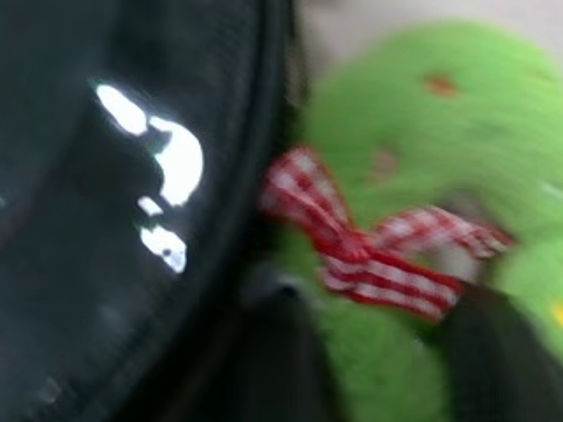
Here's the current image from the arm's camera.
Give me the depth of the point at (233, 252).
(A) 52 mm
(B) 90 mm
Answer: B
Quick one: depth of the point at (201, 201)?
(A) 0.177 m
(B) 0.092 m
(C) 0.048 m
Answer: B
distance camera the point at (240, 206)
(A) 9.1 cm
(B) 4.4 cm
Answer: A
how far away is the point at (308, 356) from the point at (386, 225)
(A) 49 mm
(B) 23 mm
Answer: B
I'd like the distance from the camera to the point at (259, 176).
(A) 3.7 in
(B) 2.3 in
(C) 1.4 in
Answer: A
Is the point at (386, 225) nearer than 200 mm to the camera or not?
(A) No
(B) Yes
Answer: B
